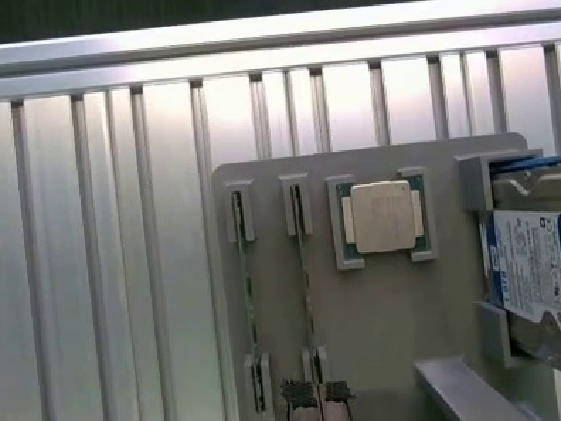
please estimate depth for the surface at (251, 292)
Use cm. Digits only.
35.9
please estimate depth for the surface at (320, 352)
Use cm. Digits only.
35.0
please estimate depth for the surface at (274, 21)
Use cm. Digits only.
36.9
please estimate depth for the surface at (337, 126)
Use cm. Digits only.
36.9
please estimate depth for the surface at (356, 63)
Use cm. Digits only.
37.0
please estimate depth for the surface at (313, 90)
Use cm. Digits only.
37.2
